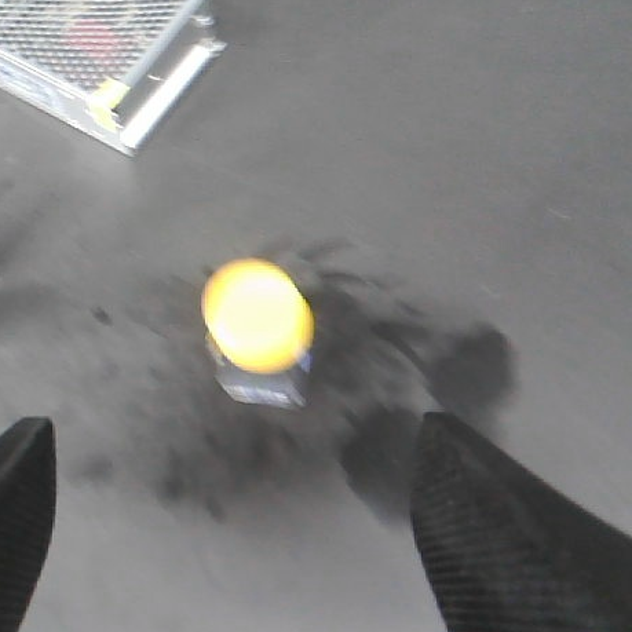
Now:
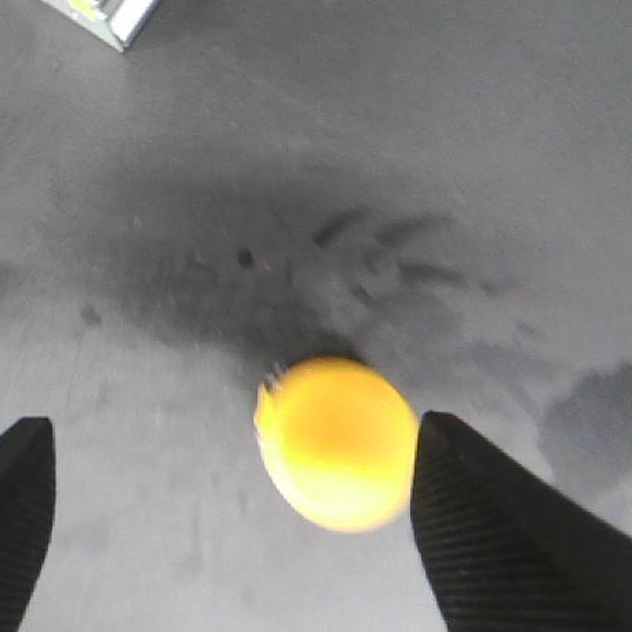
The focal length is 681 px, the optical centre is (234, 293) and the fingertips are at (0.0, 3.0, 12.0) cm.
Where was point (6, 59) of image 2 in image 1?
[53, 164]
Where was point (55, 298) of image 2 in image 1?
[78, 306]
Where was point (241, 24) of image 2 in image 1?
[210, 139]
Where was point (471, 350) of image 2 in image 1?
[371, 324]
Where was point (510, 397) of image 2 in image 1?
[401, 353]
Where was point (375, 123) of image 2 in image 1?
[295, 188]
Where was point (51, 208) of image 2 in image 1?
[77, 250]
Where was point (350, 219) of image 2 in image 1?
[281, 246]
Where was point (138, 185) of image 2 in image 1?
[137, 232]
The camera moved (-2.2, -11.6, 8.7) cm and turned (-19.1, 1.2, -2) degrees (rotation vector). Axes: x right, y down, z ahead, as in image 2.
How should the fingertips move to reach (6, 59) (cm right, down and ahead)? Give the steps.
In image 1: (53, 164)
Lens distortion: small
With the camera's turn undone = (53, 164) rotated by (19.1, -1.2, 2) degrees = (22, -107)
Parallax in y = -107 - 59 = -166 px
Pixels from centre = -107 - 293 = -400 px
Depth = (focal length * move down - pixels from centre * move ahead) / parallax = (681 * (-11.6) - (-400) * 8.7) / (-166) = (-7899.6 - (-3480)) / (-166) = -4419.6 / (-166) = 26.6 cm
Right of the camera: about -8.8 cm
Down from the camera: about -9.0 cm
Offset = (right, down, depth) - fingertips = (-8.8, -9.0, 26.6) - (0.0, 3.0, 12.0) = (-8.8, -12.0, 14.6) cm
Between the fingers? no
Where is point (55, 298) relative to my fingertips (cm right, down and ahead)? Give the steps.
In image 1: (78, 306)
Lens distortion: small
With the camera's turn undone = (78, 306) rotated by (19.1, -1.2, 2) degrees = (58, 65)
Parallax in y = 65 - 298 = -233 px
Pixels from centre = 65 - 293 = -228 px
Depth = (focal length * move down - pixels from centre * move ahead) / parallax = (681 * (-11.6) - (-228) * 8.7) / (-233) = (-7899.6 - (-1983.6)) / (-233) = -5916 / (-233) = 25.4 cm
Right of the camera = (x - centre x) * depth / focal length = (55 - 234) * 25.4 / 681 = -6.7 cm
Down from the camera = (y - centre y) * depth / focal length = (298 - 293) * 25.4 / 681 = 0.2 cm
Offset = (right, down, depth) - fingertips = (-6.7, 0.2, 25.4) - (0.0, 3.0, 12.0) = (-6.7, -2.8, 13.4) cm
Between the fingers? no
